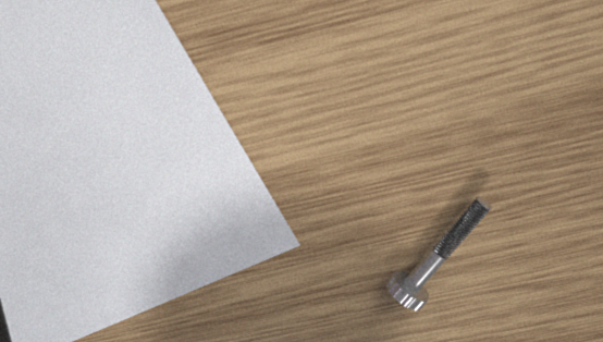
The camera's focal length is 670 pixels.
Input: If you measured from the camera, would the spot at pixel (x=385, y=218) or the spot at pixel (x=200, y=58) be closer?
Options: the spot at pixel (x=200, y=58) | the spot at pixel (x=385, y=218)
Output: the spot at pixel (x=200, y=58)
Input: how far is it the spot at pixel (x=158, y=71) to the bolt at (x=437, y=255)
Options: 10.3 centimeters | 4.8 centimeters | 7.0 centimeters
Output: 10.3 centimeters
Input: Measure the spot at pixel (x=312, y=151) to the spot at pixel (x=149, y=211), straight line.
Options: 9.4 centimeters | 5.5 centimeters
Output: 5.5 centimeters
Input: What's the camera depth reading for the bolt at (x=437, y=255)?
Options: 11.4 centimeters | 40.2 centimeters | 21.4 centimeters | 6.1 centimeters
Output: 21.4 centimeters
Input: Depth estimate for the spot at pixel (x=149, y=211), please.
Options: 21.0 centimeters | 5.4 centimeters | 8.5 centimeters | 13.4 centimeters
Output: 21.0 centimeters
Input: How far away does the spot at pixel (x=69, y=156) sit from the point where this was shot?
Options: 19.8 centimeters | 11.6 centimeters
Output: 19.8 centimeters
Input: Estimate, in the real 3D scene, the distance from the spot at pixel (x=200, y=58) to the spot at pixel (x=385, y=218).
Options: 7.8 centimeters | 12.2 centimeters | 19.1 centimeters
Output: 7.8 centimeters
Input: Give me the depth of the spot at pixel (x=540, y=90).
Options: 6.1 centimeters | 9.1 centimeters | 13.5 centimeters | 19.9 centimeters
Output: 19.9 centimeters
